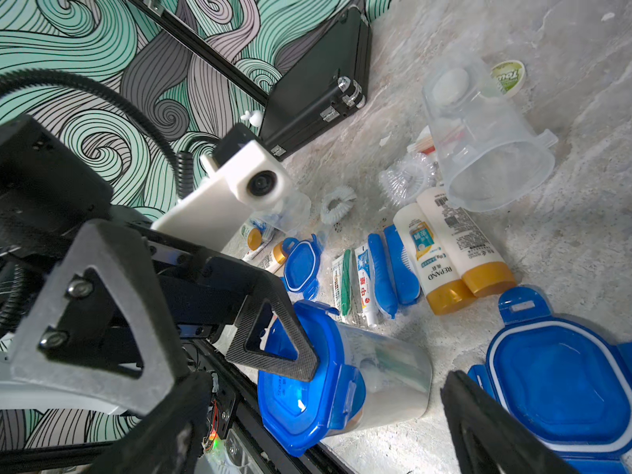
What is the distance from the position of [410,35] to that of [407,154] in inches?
9.67

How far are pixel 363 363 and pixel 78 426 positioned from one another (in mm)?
820

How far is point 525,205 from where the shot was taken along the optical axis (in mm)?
246

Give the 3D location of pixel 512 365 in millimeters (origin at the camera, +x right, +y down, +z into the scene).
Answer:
(157, 96, 210)

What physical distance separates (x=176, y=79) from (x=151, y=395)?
895 millimetres

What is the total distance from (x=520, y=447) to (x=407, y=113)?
1.334ft

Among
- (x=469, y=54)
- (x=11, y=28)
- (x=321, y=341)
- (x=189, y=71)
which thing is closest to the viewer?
(x=321, y=341)

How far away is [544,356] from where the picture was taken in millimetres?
198

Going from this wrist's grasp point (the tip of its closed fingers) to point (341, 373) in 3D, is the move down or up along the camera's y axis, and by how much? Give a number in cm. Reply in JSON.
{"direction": "down", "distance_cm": 2.7}

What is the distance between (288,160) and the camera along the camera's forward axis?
24.86 inches

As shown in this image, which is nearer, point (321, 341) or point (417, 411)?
point (321, 341)

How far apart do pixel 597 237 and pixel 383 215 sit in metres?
0.206

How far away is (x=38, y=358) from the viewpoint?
10.6 cm

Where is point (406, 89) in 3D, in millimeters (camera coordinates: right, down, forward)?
(143, -218, 416)

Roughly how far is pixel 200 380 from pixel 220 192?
98 mm

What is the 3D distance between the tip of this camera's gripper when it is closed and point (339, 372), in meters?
0.073

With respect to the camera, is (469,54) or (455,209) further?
(469,54)

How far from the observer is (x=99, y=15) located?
654 millimetres

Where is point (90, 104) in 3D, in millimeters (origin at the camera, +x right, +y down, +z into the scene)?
(-546, -299, 650)

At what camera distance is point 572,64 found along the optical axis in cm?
25.6

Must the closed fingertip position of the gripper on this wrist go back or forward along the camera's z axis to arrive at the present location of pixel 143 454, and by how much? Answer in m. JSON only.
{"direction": "back", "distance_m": 0.025}

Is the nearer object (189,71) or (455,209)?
(455,209)

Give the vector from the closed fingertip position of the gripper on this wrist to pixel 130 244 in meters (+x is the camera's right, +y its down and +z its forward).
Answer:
(-0.081, -0.047, 0.018)

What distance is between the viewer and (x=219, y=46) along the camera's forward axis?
0.775 m

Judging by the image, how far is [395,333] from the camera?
297mm

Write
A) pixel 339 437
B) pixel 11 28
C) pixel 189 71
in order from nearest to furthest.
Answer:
1. pixel 339 437
2. pixel 11 28
3. pixel 189 71

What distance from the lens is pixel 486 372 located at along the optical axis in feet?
0.733
